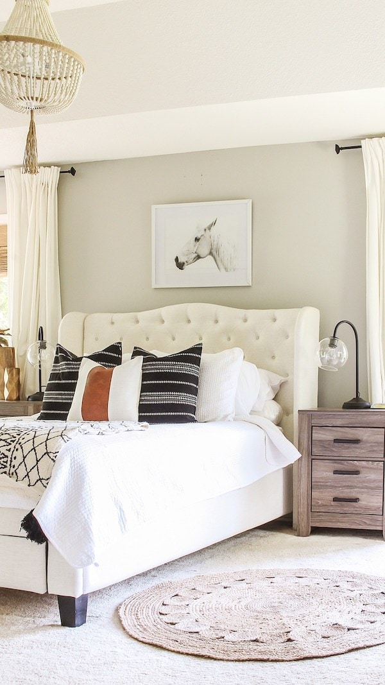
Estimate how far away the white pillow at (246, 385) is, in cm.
388.7
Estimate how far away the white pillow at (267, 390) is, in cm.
403.3
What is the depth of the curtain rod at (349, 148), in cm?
426.6
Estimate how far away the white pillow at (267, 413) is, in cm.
397.5
